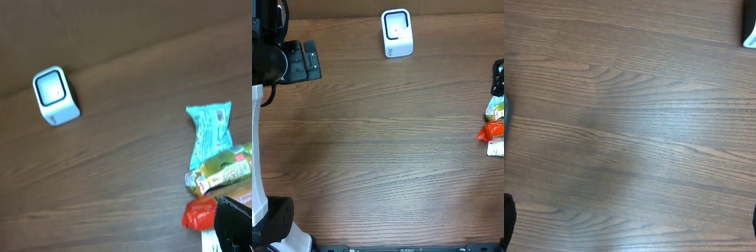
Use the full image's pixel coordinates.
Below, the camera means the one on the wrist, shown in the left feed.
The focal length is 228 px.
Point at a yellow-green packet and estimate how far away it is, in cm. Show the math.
Position in the image: (230, 168)
Edges: (219, 153), (230, 184)
Apparent size = sqrt((230 - 219)^2 + (184 - 153)^2) = 33 px
Physical size: about 5.8 cm
Depth = focal length * physical size / apparent size = 228 * 5.8 / 33 = 40.1 cm
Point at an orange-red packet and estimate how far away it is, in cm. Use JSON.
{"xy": [200, 212], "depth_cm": 35.3}
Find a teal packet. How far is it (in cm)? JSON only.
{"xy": [210, 133], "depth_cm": 44.2}
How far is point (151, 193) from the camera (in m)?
0.465
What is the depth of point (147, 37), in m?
0.616
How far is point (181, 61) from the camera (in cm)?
57.4
